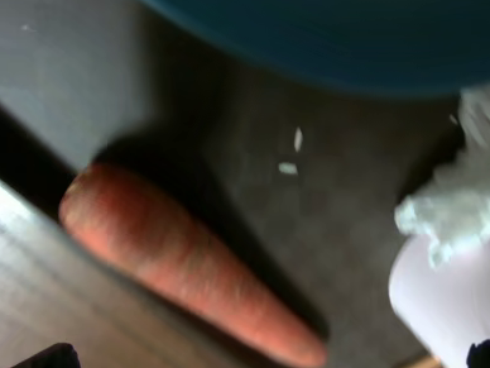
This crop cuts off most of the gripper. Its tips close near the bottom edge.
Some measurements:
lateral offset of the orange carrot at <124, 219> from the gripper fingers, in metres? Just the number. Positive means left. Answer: 0.04
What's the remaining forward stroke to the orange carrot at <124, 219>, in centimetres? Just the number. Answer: 4
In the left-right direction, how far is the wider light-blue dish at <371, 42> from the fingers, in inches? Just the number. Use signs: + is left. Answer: -1
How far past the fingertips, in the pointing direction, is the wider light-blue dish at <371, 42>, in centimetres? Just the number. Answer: 4
